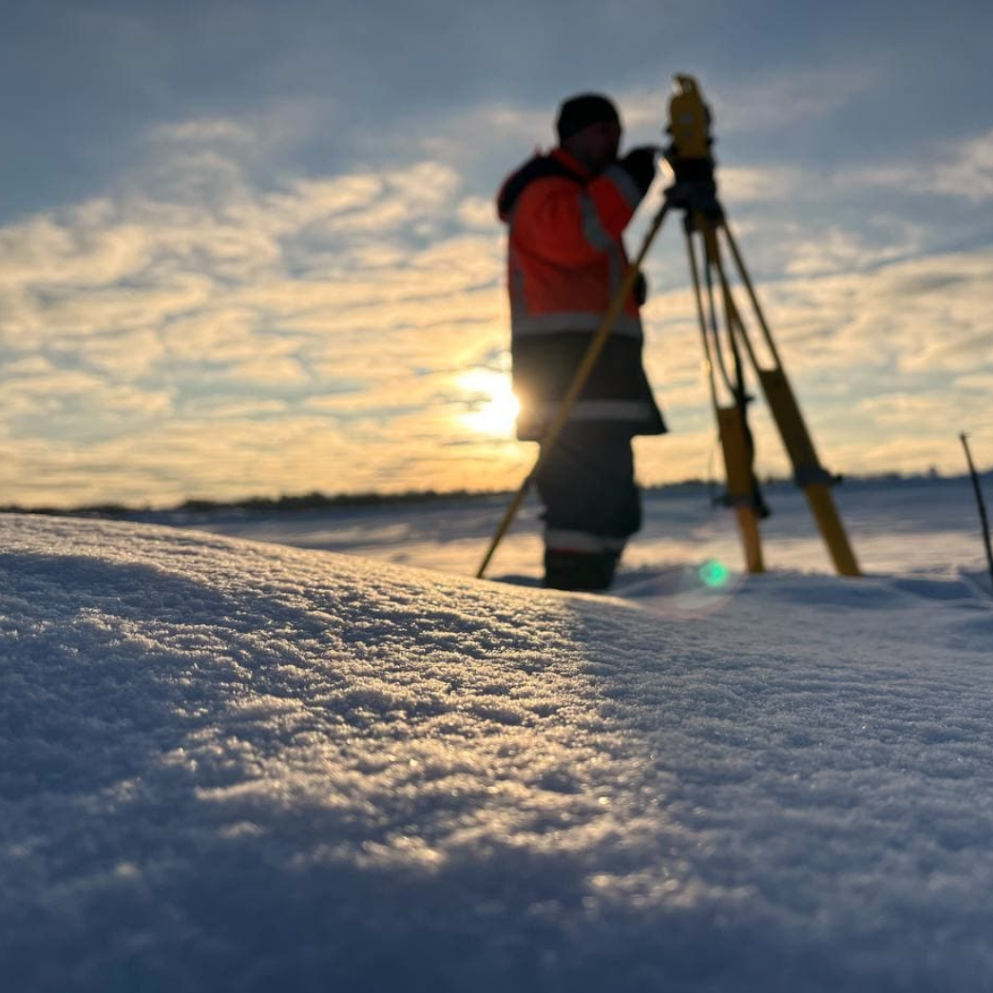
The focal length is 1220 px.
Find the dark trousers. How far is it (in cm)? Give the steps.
Location: (587, 505)
Opposite edges: (579, 588), (595, 425)
Span in pixels = √((595 - 579)² + (588 - 425)²) = 164 px
Real span ≈ 53.0 cm
Distance from the camera = focal length × real span / span in pixels = 1220 × 53.0 / 164 = 394.3 cm
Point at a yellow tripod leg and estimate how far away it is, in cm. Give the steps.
Location: (808, 467)
Opposite edges: (768, 371), (851, 575)
Span in pixels = √((851 - 768)² + (575 - 371)²) = 220 px
Real span ≈ 76.8 cm
Distance from the camera = focal length × real span / span in pixels = 1220 × 76.8 / 220 = 425.9 cm
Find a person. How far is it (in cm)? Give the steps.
Location: (564, 324)
Opposite edges: (572, 97), (592, 590)
Span in pixels = √((592 - 572)² + (590 - 97)²) = 493 px
Real span ≈ 159.5 cm
Distance from the camera = focal length × real span / span in pixels = 1220 × 159.5 / 493 = 394.7 cm
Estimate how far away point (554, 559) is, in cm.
395.4
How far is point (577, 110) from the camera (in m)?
3.914
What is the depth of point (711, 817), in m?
1.893
